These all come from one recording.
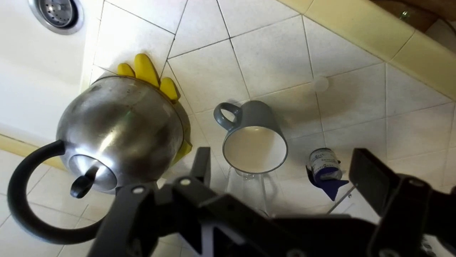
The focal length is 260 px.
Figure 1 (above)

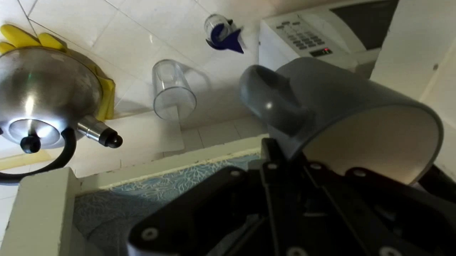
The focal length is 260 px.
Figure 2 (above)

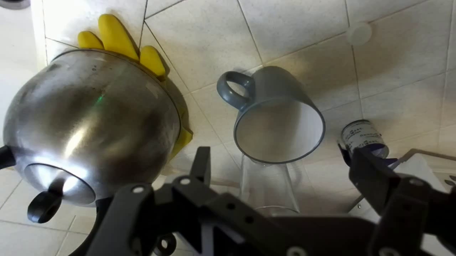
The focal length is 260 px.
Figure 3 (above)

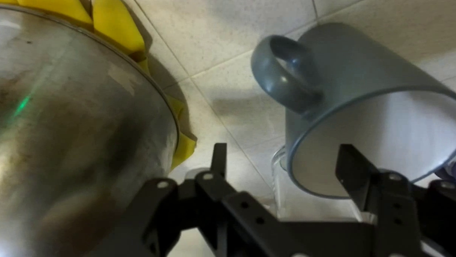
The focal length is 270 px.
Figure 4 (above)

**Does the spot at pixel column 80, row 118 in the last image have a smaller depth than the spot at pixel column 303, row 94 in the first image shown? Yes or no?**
yes

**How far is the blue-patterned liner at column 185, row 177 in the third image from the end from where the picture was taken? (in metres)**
0.320 m

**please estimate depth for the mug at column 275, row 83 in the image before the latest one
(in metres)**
0.286 m

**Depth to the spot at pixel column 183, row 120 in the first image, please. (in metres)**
0.493 m

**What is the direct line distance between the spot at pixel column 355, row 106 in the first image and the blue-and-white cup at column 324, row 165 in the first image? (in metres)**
0.117 m

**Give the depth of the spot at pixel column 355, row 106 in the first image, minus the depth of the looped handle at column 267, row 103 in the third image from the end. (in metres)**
0.314 m

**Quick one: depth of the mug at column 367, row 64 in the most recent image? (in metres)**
0.142 m

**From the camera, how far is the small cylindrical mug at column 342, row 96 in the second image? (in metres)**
0.140 m

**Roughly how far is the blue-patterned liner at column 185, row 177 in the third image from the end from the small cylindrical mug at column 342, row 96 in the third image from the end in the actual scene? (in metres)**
0.227 m

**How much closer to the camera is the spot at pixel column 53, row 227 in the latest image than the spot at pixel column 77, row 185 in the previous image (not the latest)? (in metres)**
0.120 m

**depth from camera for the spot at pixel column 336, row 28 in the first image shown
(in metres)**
0.378 m

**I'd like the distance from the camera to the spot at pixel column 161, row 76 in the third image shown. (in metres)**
0.340 m

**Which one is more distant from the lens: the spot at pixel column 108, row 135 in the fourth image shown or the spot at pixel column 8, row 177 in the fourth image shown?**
the spot at pixel column 108, row 135 in the fourth image shown

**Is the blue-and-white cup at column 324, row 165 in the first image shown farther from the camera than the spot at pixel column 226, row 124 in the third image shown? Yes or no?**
yes

